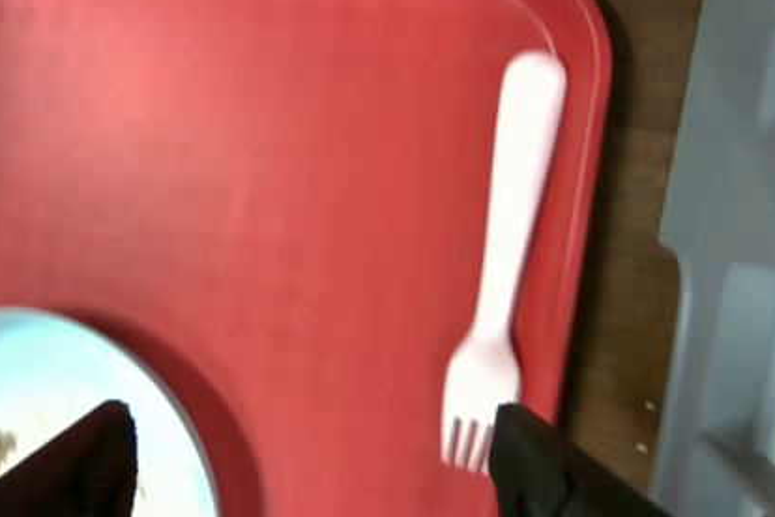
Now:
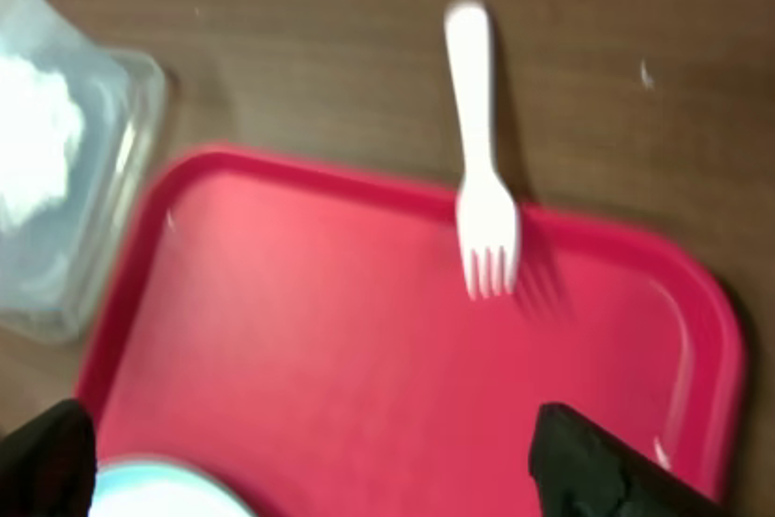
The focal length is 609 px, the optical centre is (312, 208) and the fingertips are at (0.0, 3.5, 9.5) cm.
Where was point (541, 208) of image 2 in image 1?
out of view
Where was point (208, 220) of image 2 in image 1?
[4, 23]
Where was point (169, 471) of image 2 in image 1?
[24, 318]
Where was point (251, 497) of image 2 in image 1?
[125, 334]
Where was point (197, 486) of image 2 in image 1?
[57, 329]
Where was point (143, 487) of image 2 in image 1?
out of view
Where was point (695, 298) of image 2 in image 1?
[561, 8]
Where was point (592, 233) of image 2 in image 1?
out of view
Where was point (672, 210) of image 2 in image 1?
out of view
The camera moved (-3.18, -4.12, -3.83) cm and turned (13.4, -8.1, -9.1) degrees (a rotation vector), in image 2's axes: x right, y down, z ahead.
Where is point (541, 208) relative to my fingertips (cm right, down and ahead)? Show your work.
In image 1: out of view, so can't triangulate
Depth by eye ≈ 27.8 cm
Right of the camera = (x − centre x) × depth ÷ focal length = (541 − 312) × 27.8 ÷ 609 = 10.5 cm
Down from the camera = (y − centre y) × depth ÷ focal length = (208 − 208) × 27.8 ÷ 609 = 0.0 cm
From the fingertips = (right, down, depth) − fingertips = (10.5, 0.0, 27.8) − (0.0, 3.5, 9.5) = (10.5, -3.5, 18.3) cm
Would closing now pinch that exact spot? no
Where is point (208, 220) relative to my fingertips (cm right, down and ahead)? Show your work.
In image 1: (4, 23)
Lens distortion: small
Corrected for the turn = (4, 23) rotated by (-13.4, 8.1, 9.1) degrees = (136, 141)
Disparity in y = 141 − 220 = -79 px
Pixels from centre = 141 − 208 = -67 px
Depth = (focal length × move down − pixels from centre × move ahead) ÷ disparity = (609 × (-4.12) − (-67) × (-3.83)) ÷ (-79) = (-2509.08 − 256.61) ÷ (-79) = -2765.69 ÷ (-79) = 35.0 cm
Right of the camera = (x − centre x) × depth ÷ focal length = (208 − 312) × 35.0 ÷ 609 = -6.0 cm
Down from the camera = (y − centre y) × depth ÷ focal length = (220 − 208) × 35.0 ÷ 609 = 0.7 cm
From the fingertips = (right, down, depth) − fingertips = (-6.0, 0.7, 35.0) − (0.0, 3.5, 9.5) = (-6.0, -2.8, 25.5) cm
Would closing now pinch that exact spot? no
